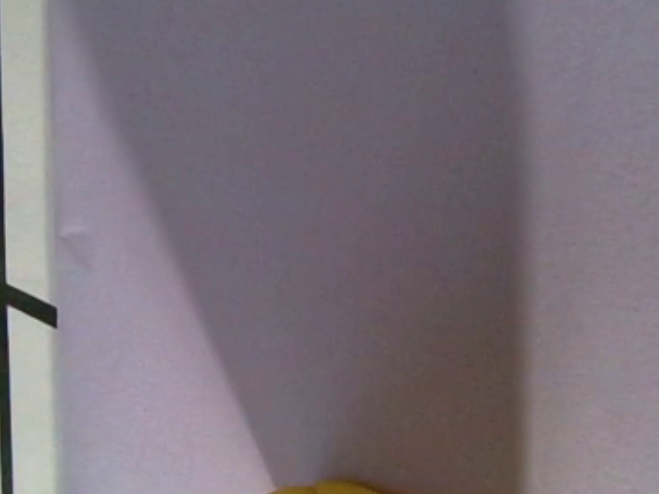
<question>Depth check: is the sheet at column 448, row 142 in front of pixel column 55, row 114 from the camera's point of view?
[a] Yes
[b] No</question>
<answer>a</answer>
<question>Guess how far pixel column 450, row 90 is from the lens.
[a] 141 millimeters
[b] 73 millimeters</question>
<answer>b</answer>
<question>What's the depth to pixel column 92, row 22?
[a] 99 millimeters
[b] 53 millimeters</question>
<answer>a</answer>
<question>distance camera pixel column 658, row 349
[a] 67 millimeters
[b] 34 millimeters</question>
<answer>a</answer>
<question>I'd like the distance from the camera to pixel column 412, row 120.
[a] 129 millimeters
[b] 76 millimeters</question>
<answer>b</answer>
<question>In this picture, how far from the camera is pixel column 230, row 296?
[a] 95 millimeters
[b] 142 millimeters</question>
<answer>a</answer>
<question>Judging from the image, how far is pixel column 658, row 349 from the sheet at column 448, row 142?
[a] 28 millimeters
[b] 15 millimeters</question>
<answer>a</answer>
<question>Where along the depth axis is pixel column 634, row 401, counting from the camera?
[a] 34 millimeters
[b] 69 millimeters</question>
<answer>b</answer>
